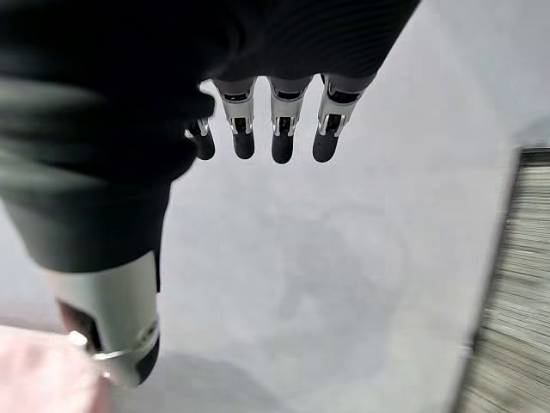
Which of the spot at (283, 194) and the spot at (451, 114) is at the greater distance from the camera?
spot at (451, 114)
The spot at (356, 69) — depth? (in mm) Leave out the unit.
89
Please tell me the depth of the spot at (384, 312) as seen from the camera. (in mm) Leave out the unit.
450
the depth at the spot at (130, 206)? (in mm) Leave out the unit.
63
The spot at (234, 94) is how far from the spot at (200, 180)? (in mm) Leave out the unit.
177
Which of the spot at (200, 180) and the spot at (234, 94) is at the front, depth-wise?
spot at (234, 94)
